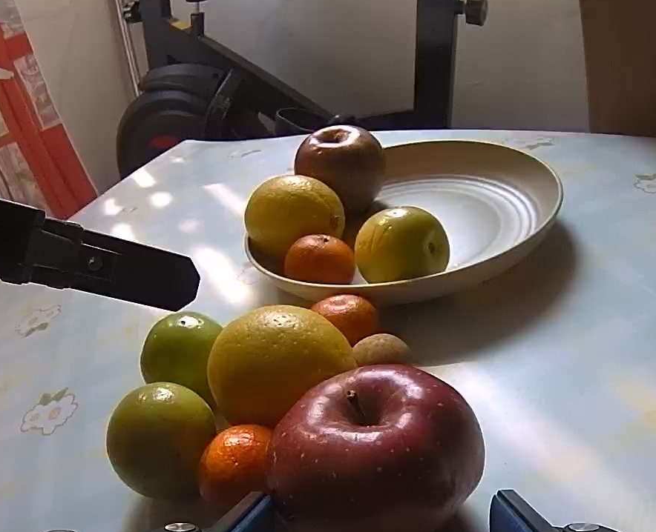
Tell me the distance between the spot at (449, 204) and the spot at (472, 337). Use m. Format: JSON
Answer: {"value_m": 0.132}
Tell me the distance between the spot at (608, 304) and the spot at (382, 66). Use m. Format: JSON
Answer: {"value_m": 1.041}
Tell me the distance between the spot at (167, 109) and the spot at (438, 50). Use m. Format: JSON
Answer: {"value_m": 0.589}
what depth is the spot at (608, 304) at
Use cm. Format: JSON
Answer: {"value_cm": 24.9}
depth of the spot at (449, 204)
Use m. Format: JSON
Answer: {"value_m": 0.364}
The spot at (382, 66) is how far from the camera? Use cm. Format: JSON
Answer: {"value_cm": 118.1}
